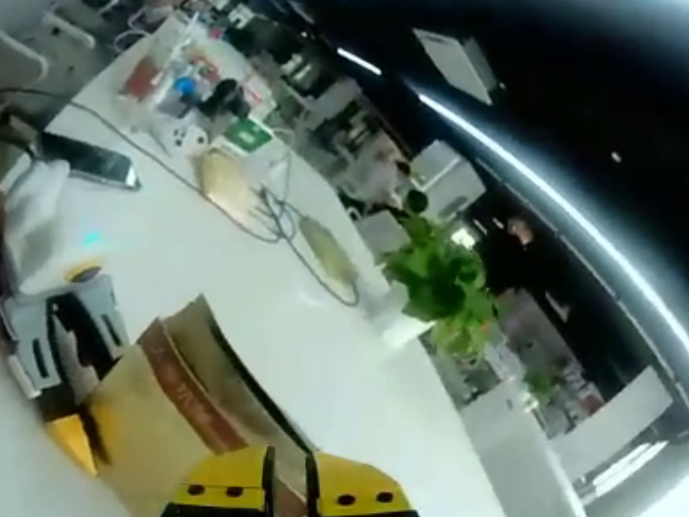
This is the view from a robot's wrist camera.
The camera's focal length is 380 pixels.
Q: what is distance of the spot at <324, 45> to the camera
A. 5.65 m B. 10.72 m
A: A
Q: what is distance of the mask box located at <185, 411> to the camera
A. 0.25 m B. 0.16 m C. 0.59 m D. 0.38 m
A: B
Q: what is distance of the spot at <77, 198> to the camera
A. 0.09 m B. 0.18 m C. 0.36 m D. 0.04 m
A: C
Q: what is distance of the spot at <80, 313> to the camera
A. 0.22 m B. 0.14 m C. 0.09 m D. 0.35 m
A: A
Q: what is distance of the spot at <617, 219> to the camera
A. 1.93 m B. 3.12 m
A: B
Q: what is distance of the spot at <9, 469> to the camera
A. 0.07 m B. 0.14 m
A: B
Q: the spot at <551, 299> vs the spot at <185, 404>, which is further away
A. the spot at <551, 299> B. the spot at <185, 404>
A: A
